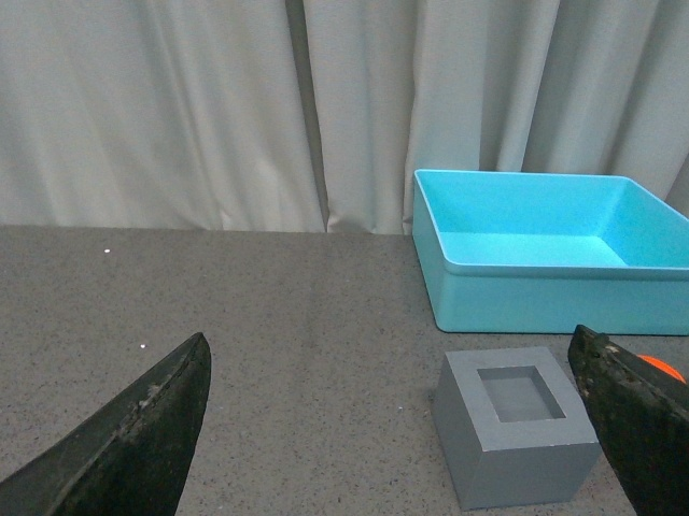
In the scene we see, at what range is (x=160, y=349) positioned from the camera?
0.458 metres

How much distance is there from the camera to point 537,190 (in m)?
0.641

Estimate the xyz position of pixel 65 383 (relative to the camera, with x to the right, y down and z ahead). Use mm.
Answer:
(-273, 116, 417)

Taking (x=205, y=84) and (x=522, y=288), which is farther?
(x=205, y=84)

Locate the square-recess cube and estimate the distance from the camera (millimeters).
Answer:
(516, 425), 297 millimeters

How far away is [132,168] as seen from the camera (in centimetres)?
60.6

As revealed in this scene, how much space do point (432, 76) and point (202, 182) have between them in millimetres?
350

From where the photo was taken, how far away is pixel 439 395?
0.372 metres

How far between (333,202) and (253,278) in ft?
0.525

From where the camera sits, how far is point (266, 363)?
445 mm

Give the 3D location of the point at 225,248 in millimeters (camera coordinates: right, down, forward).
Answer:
(-173, -23, 627)

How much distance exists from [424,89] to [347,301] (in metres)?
0.286

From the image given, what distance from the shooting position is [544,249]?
0.652 meters

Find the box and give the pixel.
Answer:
(549, 269)

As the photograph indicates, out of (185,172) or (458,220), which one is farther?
(458,220)

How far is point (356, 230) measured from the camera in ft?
2.168

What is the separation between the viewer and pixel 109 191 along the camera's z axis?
63.3cm

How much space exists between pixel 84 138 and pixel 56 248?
6.46 inches

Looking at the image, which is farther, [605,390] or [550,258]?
[550,258]
